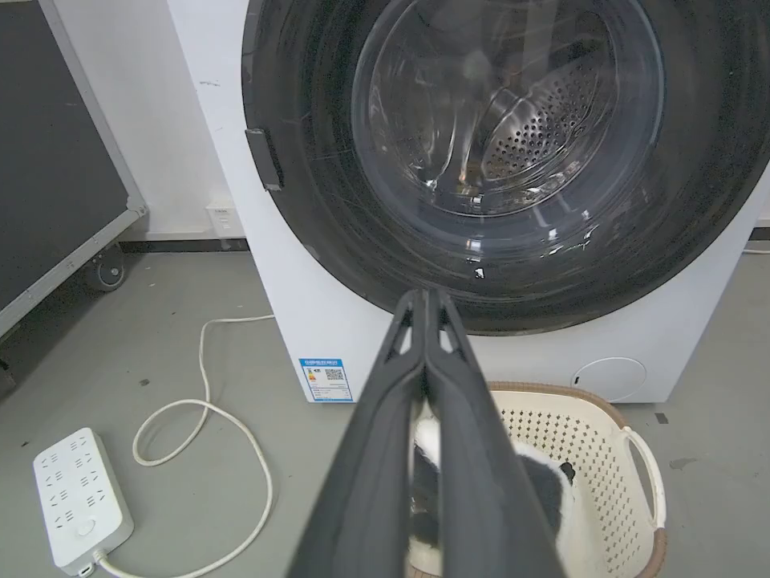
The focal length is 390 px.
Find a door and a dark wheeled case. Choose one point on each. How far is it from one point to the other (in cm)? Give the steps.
Door: pixel (311, 201), depth: about 41.7 cm
Dark wheeled case: pixel (15, 177), depth: about 73.7 cm
Offset across the image: about 71.7 cm
Depth offset = 73.7 - 41.7 = 32.0 cm
Total distance = sqrt(offset across the image^2 + depth offset^2) = sqrt(71.7^2 + 32.0^2) = 78.5 cm
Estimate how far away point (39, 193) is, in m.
0.79
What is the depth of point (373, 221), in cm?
44.6
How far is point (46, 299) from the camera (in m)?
1.04
